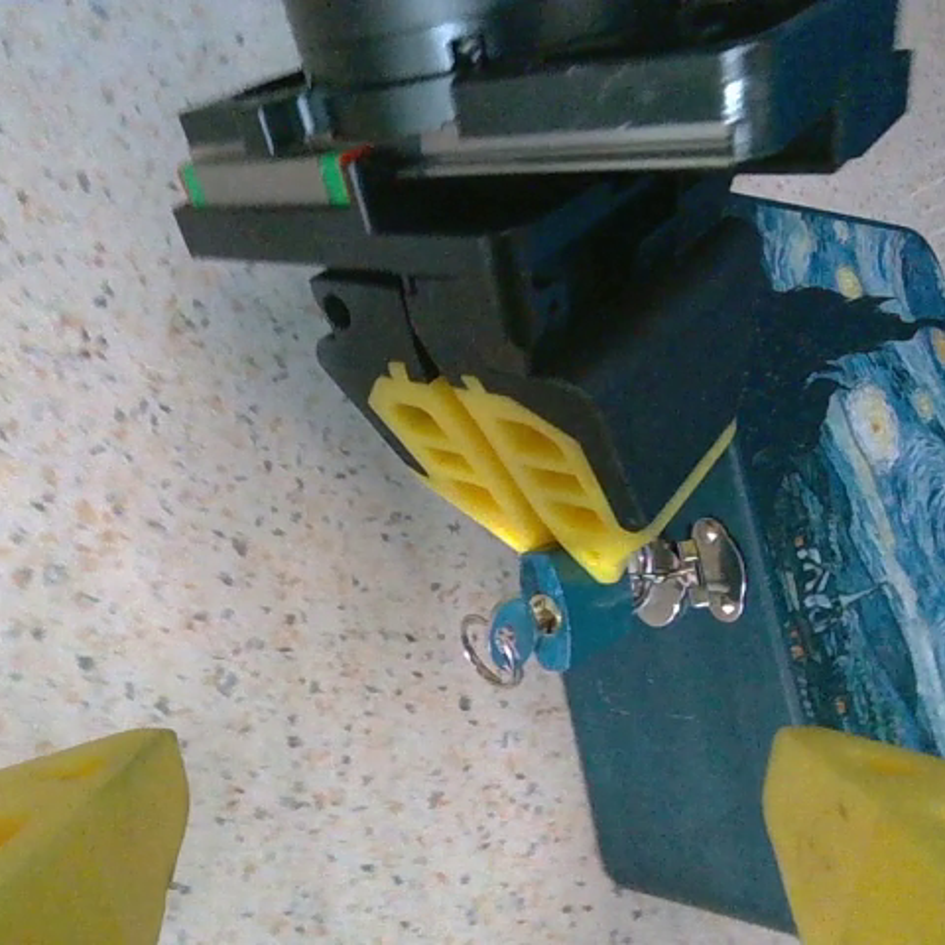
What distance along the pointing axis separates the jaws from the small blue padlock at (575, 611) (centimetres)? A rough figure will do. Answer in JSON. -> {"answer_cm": 5}
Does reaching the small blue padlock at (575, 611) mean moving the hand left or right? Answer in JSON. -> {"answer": "right"}
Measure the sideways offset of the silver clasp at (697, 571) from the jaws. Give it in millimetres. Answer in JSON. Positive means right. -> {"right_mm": 50}
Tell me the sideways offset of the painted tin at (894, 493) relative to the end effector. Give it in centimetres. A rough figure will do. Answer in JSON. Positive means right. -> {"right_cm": 11}
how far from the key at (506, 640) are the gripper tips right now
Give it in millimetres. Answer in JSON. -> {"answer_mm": 58}
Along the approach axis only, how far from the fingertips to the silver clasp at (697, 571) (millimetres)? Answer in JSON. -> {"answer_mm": 76}
